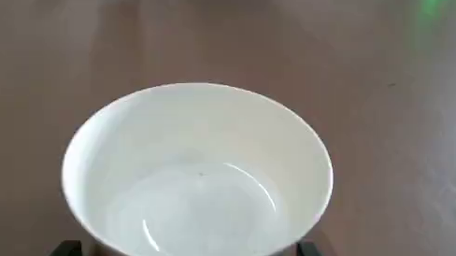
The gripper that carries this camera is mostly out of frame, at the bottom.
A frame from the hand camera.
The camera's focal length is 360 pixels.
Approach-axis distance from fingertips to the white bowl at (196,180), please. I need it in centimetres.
6 cm.
